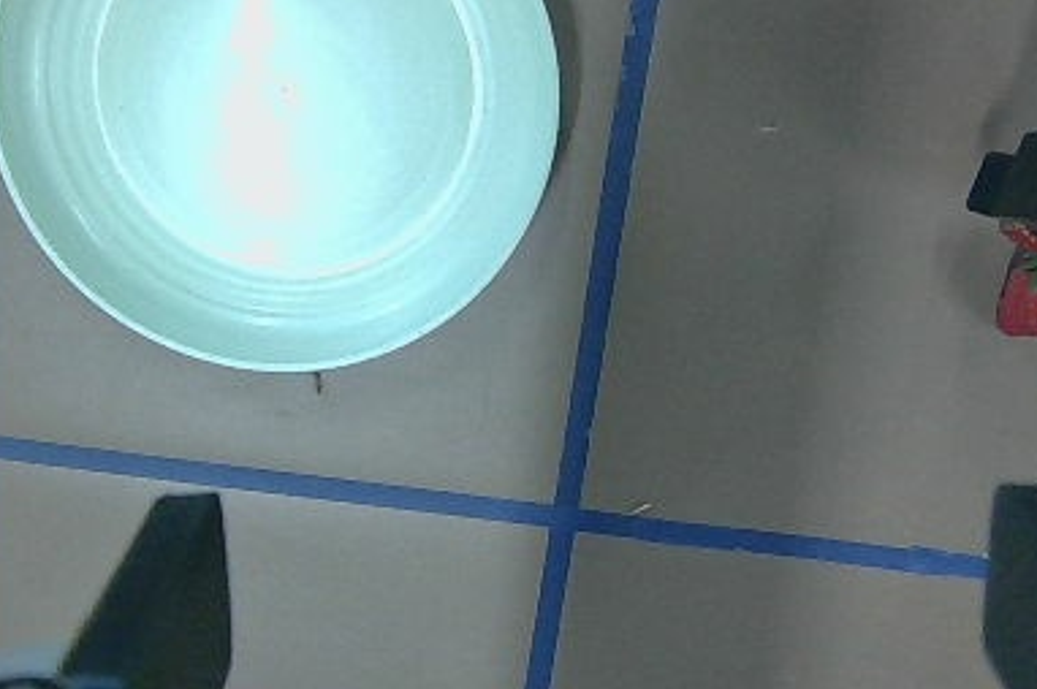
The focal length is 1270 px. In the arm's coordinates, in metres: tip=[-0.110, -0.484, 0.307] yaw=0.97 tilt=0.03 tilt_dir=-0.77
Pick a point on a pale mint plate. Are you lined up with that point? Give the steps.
Pale mint plate: at (270, 58)
Going straight down, the gripper lands at: (567, 123)
Offset right in the picture ≈ -0.105 m
Offset up in the picture ≈ 0.025 m
Picture right, in the arm's axes = (cos(yaw), sin(yaw)) = (cos(0.97), sin(0.97)) = (0.565, 0.825)
Picture up, in the arm's axes = (-sin(yaw), cos(yaw)) = (-0.825, 0.565)
Move = offset right · picture right + offset up · picture up = -0.105 · (0.565, 0.825) + 0.025 · (-0.825, 0.565) = (-0.080, -0.072) m
New position = tip + move = (-0.110, -0.484) + (-0.080, -0.072) = (-0.190, -0.556) m
Length of the move = √((-0.080)² + (-0.072)²) = 0.108 m
Lined up (within 0.02 m)? 0.108 ≥ 0.02, so no
